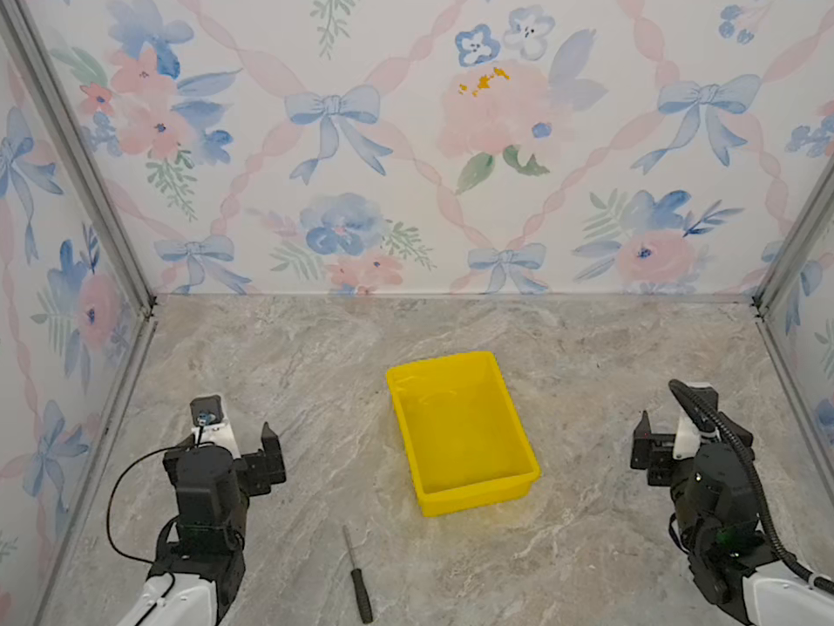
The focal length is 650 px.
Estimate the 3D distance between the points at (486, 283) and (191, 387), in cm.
56.9
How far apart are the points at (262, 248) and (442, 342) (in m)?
0.365
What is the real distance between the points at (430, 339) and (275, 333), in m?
0.278
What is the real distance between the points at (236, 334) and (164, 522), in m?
0.366
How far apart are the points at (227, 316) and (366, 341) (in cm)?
26.6
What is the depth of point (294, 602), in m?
0.877
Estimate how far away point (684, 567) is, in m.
0.907
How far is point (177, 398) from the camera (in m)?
1.091
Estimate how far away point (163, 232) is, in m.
1.149
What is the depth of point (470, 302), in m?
1.223
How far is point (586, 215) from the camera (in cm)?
112.6
